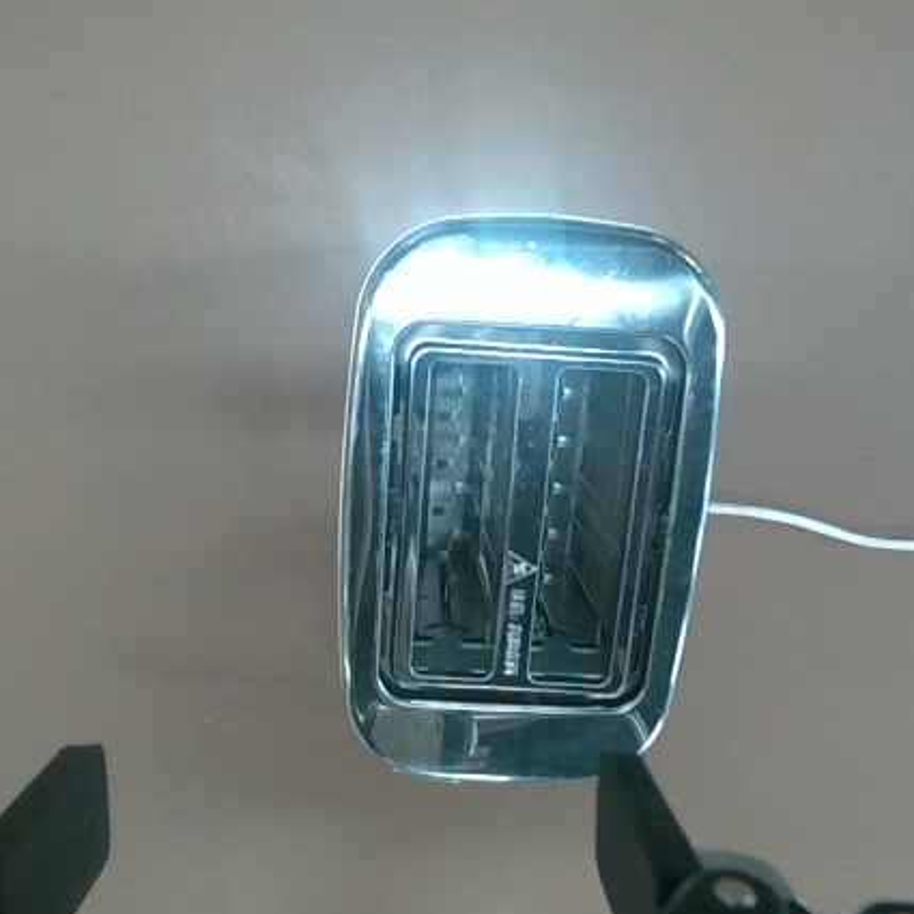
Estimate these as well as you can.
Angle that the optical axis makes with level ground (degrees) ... 77
